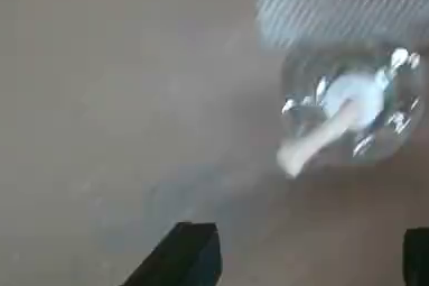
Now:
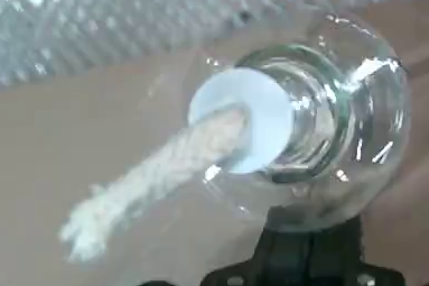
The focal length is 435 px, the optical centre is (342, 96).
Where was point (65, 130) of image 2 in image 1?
[164, 59]
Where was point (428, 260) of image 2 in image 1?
[410, 180]
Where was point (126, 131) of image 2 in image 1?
[210, 66]
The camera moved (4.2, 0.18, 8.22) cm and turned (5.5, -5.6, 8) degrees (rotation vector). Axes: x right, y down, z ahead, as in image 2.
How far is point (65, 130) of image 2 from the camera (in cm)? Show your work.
In image 1: (164, 59)
Lens distortion: small
Corrected for the turn = (164, 59) rotated by (-5.5, 5.6, -8) degrees = (212, 123)
Disparity in x = 212 − 65 = 147 px
Pixels from centre = 212 − 342 = -130 px
Depth = (focal length × move right − pixels from centre × move ahead) / disparity = (435 × 4.2 − (-130) × 8.22) / 147 = (1827 − (-1068.6)) / 147 = 2895.6 / 147 = 19.7 cm
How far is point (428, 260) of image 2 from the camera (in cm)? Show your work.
In image 1: (410, 180)
Lens distortion: small
Corrected for the turn = (410, 180) rotated by (-5.5, 5.6, -8) degrees = (471, 213)
Disparity in y = 213 − 260 = -47 px
Pixels from centre = 213 − 96 = 117 px
Depth = (focal length × move down − pixels from centre × move ahead) / disparity = (435 × 0.18 − 117 × 8.22) / (-47) = (78.3 − 961.74) / (-47) = -883.44 / (-47) = 18.8 cm
